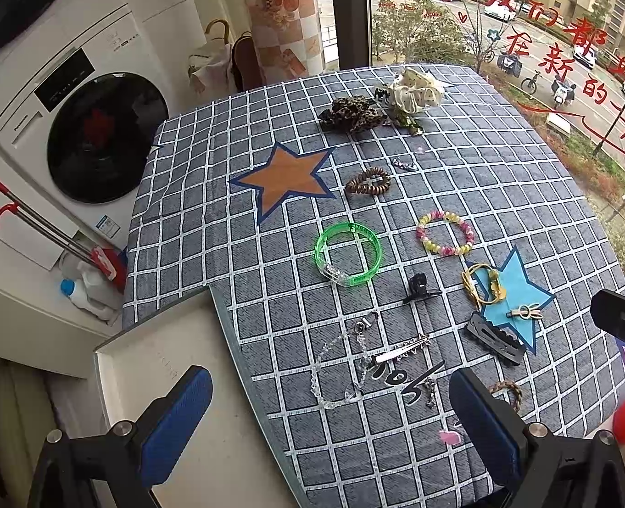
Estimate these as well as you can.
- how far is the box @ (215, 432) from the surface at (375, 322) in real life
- About 0.216 metres
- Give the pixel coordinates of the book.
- No book in view
